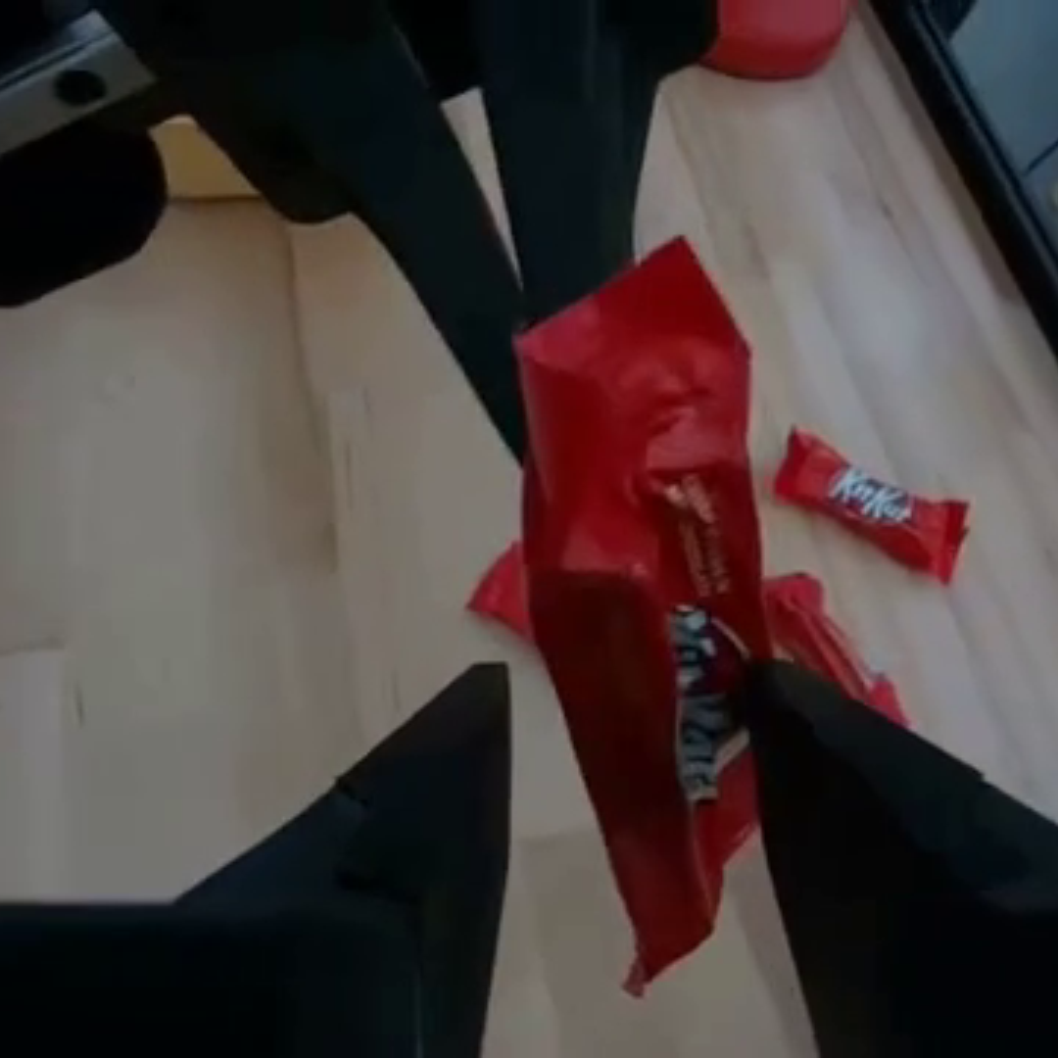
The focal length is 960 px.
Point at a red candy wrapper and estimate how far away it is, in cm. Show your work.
Location: (906, 524)
Edges: (783, 467), (960, 545)
Apparent size = sqrt((960 - 783)^2 + (545 - 467)^2) = 193 px
Real size: about 8.5 cm
Distance = focal length * real size / apparent size = 960 * 8.5 / 193 = 42.3 cm
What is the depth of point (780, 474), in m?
0.405
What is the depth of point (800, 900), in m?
0.087
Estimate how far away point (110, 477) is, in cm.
33.8
